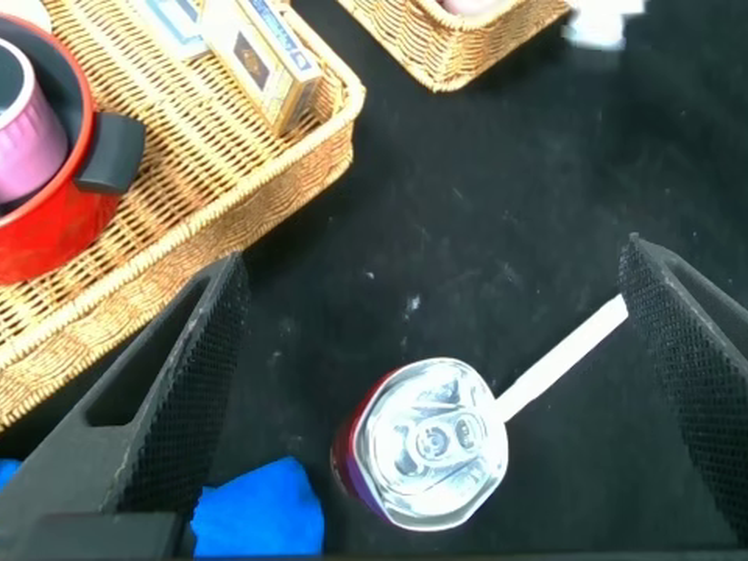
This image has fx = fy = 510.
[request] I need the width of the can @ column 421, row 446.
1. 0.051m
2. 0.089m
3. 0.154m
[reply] 1
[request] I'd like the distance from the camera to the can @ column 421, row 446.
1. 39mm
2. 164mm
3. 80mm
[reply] 2
